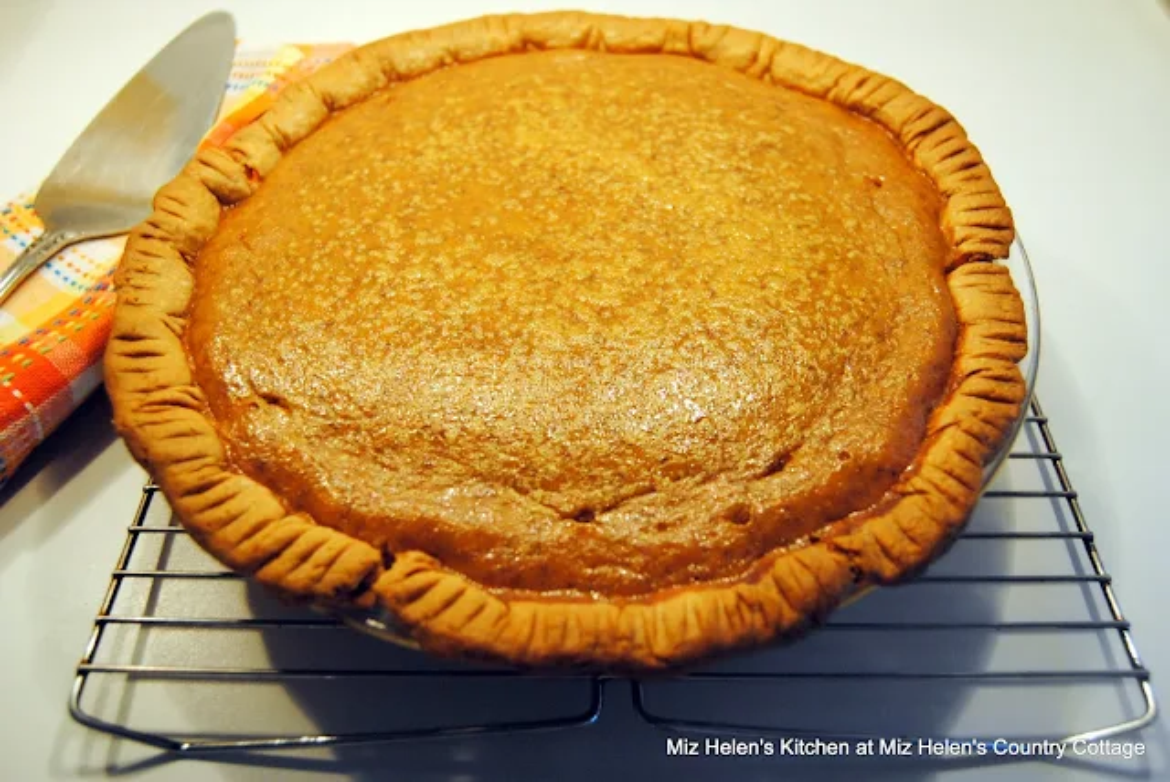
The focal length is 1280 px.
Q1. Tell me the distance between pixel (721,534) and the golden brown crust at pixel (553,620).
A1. 50 mm.

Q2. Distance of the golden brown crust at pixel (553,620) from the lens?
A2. 317 mm.

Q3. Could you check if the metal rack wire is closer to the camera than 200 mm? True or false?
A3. False.

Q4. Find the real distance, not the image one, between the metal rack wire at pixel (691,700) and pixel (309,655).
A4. 111 mm.

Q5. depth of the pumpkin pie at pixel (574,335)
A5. 359 mm.

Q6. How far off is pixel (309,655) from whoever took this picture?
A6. 370 mm.

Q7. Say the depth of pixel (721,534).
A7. 334 mm.

